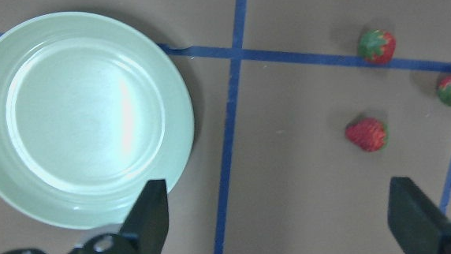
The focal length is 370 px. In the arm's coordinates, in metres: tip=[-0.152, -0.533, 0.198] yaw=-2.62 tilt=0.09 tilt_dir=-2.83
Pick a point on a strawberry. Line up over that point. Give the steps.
Strawberry: at (367, 133)
Spot straight below the gripper: (248, 92)
Offset right in the image ≈ 0.108 m
Offset up in the image ≈ -0.039 m
Image right, in the arm's axes = (cos(yaw), sin(yaw)) = (cos(-2.62), sin(-2.62)) = (-0.867, -0.498)
Image up, in the arm's axes = (-sin(yaw), cos(yaw)) = (0.498, -0.867)
Move = offset right × image right + offset up × image up = 0.108 × (-0.867, -0.498) + (-0.039) × (0.498, -0.867) = (-0.113, -0.020) m
Target = tip + move = (-0.152, -0.533) + (-0.113, -0.020) = (-0.265, -0.553) m
Distance to move = √((-0.113)² + (-0.020)²) = 0.115 m
Lined up before moving (within 0.02 m)? 0.115 ≥ 0.02, so no
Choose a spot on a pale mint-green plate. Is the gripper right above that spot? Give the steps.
Pale mint-green plate: at (92, 114)
Spot straight below the gripper: (248, 92)
Offset right in the image ≈ -0.146 m
Offset up in the image ≈ -0.015 m
Image right, in the arm's axes = (cos(yaw), sin(yaw)) = (cos(-2.62), sin(-2.62)) = (-0.867, -0.498)
Image up, in the arm's axes = (-sin(yaw), cos(yaw)) = (0.498, -0.867)
Move = offset right × image right + offset up × image up = -0.146 × (-0.867, -0.498) + (-0.015) × (0.498, -0.867) = (0.119, 0.086) m
Target = tip + move = (-0.152, -0.533) + (0.119, 0.086) = (-0.033, -0.447) m
Distance to move = √(0.119² + 0.086²) = 0.147 m
Lined up (within 0.02 m)? 0.147 ≥ 0.02, so no
